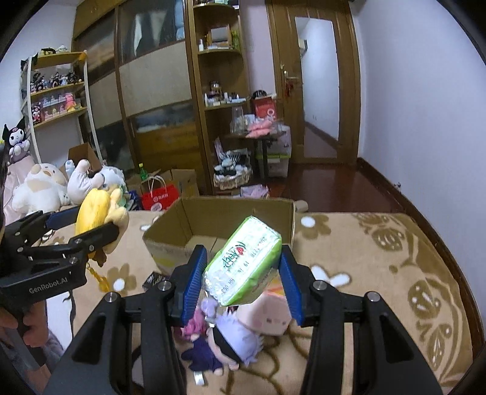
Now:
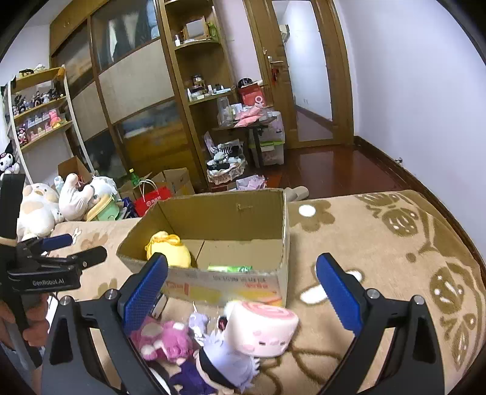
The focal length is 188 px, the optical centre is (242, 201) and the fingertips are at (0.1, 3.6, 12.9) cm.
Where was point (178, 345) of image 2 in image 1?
[194, 322]
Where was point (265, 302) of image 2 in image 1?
[270, 290]
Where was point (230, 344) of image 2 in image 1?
[240, 322]
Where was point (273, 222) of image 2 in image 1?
[283, 228]
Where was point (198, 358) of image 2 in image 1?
[211, 334]
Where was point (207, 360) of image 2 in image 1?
[220, 335]
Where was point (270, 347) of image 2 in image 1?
[274, 325]
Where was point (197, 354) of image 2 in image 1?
[211, 330]
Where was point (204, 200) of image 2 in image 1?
[224, 203]
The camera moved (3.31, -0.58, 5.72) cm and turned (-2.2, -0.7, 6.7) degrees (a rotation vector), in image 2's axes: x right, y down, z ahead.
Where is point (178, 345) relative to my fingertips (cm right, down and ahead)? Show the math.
In image 1: (194, 322)
Lens distortion: too large to triangulate
Depth by eye ≈ 16.5 cm
Right of the camera ≈ -7.6 cm
Down from the camera ≈ 17.2 cm
Offset = (right, down, depth) - fingertips = (-7.6, 17.2, 16.5) - (0.1, 3.6, 12.9) = (-7.7, 13.6, 3.6) cm
Would the fingertips close on that exact spot? no
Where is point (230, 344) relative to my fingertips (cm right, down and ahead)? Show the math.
In image 1: (240, 322)
Lens distortion: too large to triangulate
Depth by eye ≈ 16.2 cm
Right of the camera ≈ -1.3 cm
Down from the camera ≈ 15.7 cm
Offset = (right, down, depth) - fingertips = (-1.3, 15.7, 16.2) - (0.1, 3.6, 12.9) = (-1.4, 12.1, 3.3) cm
Would the fingertips close on that exact spot? no
